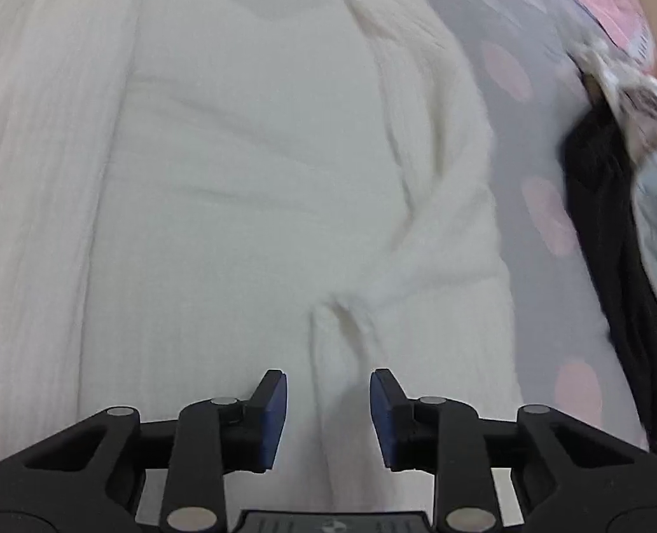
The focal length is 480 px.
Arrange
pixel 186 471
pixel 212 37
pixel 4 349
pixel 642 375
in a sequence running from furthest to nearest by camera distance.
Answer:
1. pixel 642 375
2. pixel 212 37
3. pixel 4 349
4. pixel 186 471

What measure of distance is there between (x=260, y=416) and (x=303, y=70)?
0.198m

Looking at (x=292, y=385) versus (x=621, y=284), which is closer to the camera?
(x=292, y=385)

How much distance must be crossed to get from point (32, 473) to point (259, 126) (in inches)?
7.42

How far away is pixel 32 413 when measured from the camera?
13.1 centimetres

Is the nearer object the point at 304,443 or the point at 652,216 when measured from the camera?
the point at 304,443

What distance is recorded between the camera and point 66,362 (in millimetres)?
143

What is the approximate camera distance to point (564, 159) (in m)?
0.399

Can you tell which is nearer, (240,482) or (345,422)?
(240,482)

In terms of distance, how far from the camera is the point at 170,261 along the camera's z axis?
17.7cm

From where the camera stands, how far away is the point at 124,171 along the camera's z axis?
17.6cm

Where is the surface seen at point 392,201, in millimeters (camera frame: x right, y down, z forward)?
(34, -35, 253)

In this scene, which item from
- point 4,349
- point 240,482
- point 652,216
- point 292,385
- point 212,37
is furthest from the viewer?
point 652,216

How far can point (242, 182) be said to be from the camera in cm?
20.6

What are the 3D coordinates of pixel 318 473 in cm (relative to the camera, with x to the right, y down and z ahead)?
(-0.4, 8.5, 18.2)

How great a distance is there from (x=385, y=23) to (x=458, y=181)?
132mm

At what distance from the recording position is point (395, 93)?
287mm

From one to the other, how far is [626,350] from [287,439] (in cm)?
31.5

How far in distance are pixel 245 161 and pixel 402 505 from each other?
172 millimetres

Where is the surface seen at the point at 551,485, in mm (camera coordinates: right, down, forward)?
(36, 36, 66)

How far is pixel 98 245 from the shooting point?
6.40 inches

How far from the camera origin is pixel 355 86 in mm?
268

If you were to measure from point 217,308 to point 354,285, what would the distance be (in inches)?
2.69
